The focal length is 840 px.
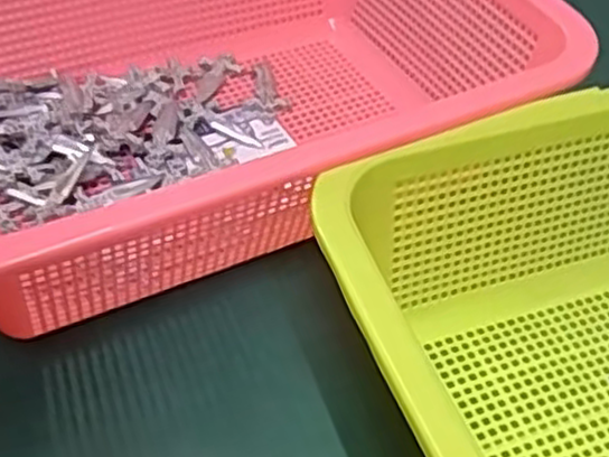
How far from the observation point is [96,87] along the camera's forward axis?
1.275 feet

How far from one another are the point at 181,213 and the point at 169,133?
0.129 m

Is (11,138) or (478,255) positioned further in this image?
(11,138)

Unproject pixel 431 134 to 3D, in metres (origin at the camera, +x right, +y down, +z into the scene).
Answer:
(0.043, -0.031, 0.286)

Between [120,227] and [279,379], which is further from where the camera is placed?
[279,379]

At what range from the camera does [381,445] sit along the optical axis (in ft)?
0.915

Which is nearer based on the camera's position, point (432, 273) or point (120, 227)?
point (120, 227)

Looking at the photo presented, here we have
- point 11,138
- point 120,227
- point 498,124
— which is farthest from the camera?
point 11,138

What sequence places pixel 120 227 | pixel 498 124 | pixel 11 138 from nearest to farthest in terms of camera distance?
1. pixel 120 227
2. pixel 498 124
3. pixel 11 138

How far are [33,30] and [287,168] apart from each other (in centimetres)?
18.2

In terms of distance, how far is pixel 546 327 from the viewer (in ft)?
1.058

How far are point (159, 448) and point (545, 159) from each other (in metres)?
0.172

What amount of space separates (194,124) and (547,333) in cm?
18.2

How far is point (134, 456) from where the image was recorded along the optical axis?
279 millimetres

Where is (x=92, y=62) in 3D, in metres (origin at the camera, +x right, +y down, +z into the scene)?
(-0.101, -0.079, 0.407)

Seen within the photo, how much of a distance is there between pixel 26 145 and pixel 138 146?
46 millimetres

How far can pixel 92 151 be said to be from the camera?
1.164 feet

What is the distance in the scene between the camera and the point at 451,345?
314 mm

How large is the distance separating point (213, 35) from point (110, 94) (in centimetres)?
7.2

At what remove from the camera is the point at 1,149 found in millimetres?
348

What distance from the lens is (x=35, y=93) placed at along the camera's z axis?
0.369 metres

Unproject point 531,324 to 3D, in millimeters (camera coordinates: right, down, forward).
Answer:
(88, 38, 323)

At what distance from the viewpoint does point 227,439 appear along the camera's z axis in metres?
0.285
